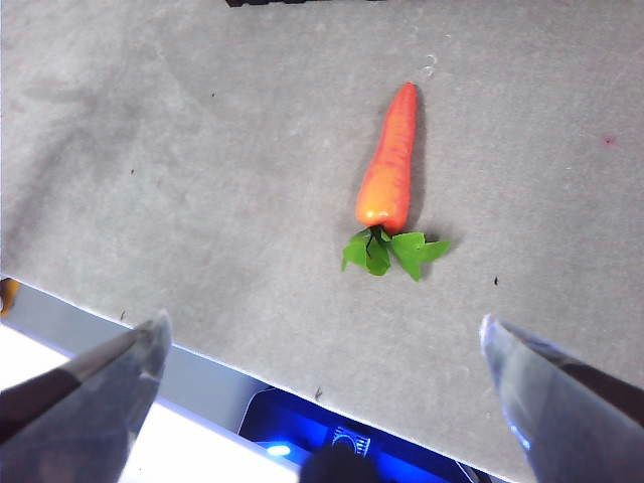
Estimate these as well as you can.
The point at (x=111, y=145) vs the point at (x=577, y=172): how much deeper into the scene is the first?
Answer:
18 cm
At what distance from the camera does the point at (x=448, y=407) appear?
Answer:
32 cm
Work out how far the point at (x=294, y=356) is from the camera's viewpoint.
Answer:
37 cm
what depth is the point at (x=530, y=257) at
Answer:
33 cm
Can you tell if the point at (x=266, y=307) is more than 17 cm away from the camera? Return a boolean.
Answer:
True
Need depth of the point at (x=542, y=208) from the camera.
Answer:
34 cm
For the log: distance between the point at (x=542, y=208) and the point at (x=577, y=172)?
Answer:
4 cm
